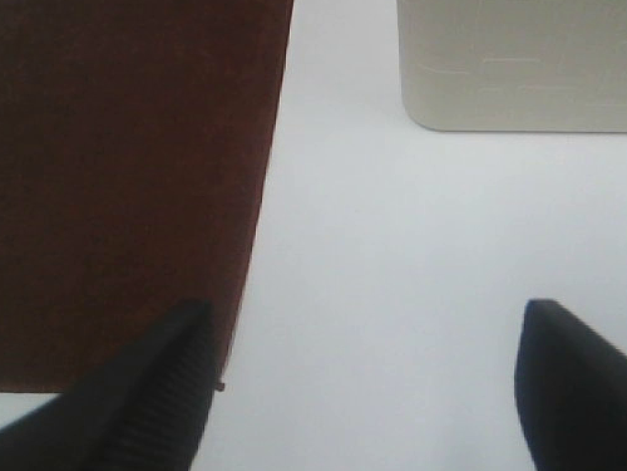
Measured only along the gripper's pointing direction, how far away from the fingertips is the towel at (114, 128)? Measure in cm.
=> 36.4 centimeters.
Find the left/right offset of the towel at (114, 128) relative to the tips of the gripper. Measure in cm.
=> Left: 18.2 centimeters.
